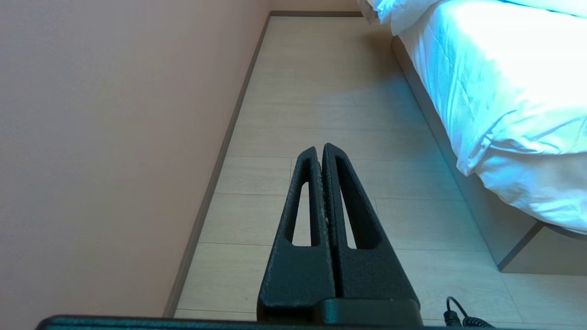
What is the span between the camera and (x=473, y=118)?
61.8cm

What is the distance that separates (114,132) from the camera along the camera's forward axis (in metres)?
0.509

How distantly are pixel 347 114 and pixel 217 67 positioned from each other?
601mm

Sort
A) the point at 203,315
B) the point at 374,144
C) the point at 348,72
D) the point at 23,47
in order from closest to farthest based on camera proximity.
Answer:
the point at 23,47 → the point at 203,315 → the point at 374,144 → the point at 348,72

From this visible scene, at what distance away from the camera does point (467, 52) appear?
669mm

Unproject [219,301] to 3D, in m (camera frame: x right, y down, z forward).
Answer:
(-0.195, 0.341, 0.772)

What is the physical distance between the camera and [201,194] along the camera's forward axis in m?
0.934

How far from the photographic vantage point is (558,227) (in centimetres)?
56.7

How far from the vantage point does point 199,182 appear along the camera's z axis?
0.915 meters

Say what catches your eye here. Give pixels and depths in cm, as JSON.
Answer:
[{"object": "bed", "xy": [495, 91], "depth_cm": 55.2}]

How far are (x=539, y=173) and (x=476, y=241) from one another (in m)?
0.429

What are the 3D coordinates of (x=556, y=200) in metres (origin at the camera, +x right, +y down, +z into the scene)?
(0.477, 0.056, 0.544)

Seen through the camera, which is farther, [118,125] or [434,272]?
[434,272]

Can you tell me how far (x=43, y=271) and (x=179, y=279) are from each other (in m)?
0.434

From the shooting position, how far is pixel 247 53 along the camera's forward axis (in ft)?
4.963

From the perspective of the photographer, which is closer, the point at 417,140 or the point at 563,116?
the point at 563,116

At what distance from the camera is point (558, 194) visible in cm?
54.0

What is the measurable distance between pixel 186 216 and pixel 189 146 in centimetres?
19.5
